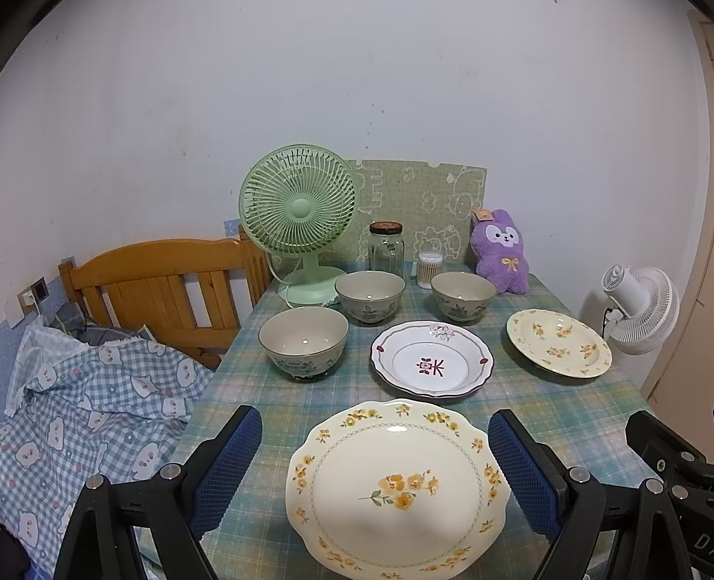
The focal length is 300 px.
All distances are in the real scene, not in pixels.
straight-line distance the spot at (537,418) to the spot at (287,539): 0.333 meters
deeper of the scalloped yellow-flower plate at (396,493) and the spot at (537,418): the spot at (537,418)
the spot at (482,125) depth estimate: 0.625 meters
